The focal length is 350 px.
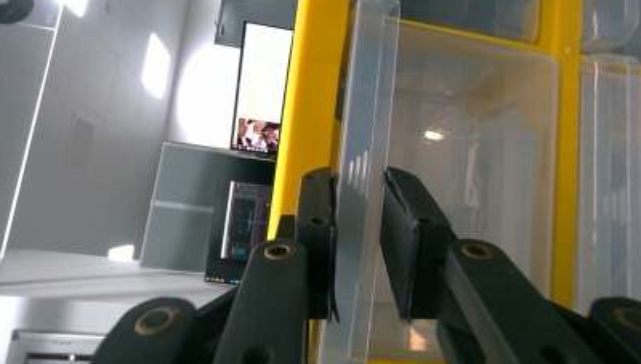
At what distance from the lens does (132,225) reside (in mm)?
2958

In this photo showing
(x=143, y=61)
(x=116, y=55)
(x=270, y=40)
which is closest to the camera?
(x=270, y=40)

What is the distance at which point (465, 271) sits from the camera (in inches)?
2.52

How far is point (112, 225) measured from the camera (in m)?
2.731

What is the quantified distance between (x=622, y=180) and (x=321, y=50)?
101 millimetres

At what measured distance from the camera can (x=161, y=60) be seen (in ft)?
10.428

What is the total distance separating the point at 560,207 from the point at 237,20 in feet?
13.107

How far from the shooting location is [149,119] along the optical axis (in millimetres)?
3090

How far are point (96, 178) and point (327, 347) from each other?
2951mm

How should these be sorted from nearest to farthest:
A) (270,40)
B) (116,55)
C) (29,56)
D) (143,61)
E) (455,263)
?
(455,263), (270,40), (29,56), (116,55), (143,61)

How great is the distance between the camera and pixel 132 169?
9.564 feet

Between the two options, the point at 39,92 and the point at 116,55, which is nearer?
the point at 39,92

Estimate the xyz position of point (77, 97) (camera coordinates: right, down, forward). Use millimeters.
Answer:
(-1641, -575, 2313)

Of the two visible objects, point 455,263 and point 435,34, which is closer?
point 455,263

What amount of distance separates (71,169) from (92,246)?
1.961 feet

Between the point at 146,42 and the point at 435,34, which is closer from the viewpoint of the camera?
the point at 435,34

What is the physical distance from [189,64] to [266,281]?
383.4 centimetres

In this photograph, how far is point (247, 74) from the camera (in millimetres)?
1529

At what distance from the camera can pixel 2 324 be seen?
1185 millimetres

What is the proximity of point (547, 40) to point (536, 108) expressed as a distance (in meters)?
0.026

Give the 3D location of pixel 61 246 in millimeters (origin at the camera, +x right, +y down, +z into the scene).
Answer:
(-1711, 424, 2275)

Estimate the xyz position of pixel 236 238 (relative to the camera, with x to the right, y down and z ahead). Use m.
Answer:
(-0.372, 0.248, 1.537)

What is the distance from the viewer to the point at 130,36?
2765mm
